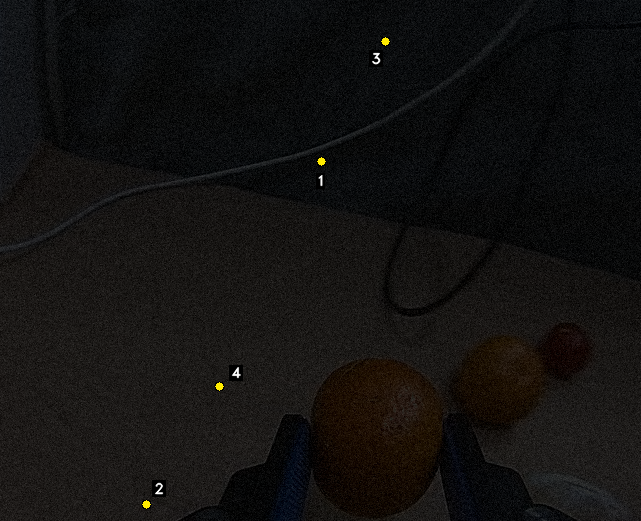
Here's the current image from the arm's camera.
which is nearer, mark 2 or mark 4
Mark 2

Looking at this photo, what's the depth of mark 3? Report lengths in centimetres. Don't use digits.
Twenty-one centimetres

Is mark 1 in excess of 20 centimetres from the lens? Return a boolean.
True

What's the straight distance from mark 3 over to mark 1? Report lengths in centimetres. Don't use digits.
Eight centimetres

